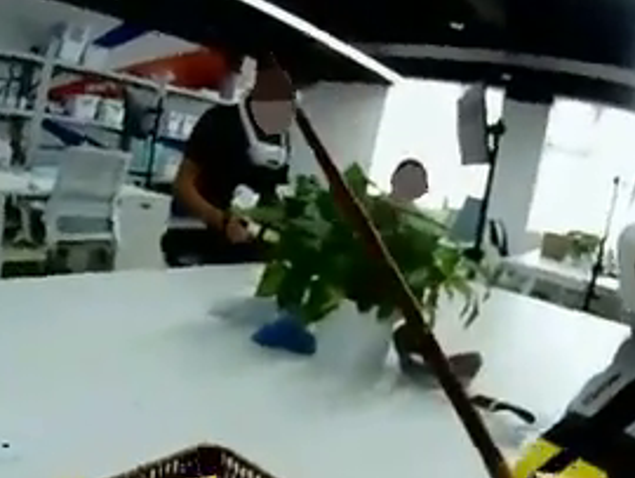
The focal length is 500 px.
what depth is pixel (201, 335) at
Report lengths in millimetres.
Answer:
It's roughly 869 mm from the lens.
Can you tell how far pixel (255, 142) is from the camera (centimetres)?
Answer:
Approximately 168.8 cm.
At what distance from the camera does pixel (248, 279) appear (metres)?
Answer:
Looks like 1.366 m.
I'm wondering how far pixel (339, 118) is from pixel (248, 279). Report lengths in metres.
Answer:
Around 5.149 m, point to point.
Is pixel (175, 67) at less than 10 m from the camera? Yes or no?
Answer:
yes
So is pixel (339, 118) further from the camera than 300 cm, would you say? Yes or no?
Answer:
yes
